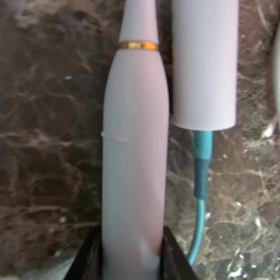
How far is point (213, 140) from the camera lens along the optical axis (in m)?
0.10

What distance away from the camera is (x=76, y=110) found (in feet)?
0.24

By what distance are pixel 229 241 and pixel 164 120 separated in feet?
0.28

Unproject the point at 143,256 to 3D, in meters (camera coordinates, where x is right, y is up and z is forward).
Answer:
(0.001, -0.035, 0.076)

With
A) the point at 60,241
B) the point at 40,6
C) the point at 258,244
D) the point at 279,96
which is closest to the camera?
the point at 40,6

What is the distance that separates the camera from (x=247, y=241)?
0.428 ft

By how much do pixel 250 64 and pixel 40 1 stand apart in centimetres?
8.7

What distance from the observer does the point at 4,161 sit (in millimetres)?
69

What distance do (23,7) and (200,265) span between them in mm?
130

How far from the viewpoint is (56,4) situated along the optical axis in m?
0.06

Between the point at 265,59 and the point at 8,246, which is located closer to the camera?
the point at 8,246

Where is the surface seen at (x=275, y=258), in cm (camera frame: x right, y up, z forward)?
(8.0, -6.6, 14.5)

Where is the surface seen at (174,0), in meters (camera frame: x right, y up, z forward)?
(0.012, 0.043, 0.069)

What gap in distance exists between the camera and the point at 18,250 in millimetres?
79

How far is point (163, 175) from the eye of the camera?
0.08m

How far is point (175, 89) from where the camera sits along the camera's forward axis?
0.08 meters

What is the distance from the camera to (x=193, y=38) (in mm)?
68

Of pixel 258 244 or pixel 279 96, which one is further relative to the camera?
pixel 258 244

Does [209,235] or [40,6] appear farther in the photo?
[209,235]

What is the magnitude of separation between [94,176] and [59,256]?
0.104 ft

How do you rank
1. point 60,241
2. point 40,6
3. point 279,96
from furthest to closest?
point 279,96 > point 60,241 > point 40,6

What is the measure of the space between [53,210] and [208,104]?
64 millimetres

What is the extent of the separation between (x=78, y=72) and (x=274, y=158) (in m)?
0.11
